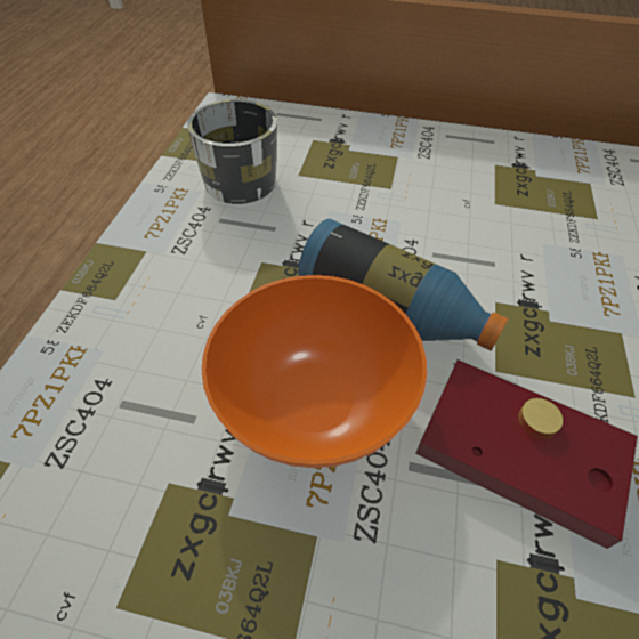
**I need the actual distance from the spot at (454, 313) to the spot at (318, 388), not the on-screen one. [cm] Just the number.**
12

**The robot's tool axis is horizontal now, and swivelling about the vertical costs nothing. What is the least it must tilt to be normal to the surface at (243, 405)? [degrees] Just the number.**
43

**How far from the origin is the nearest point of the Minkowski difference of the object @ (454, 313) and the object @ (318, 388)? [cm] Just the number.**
1

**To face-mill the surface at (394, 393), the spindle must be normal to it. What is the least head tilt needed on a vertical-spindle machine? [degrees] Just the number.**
53

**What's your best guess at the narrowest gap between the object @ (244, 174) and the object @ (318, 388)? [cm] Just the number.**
17

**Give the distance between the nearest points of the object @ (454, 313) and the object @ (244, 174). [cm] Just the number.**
12

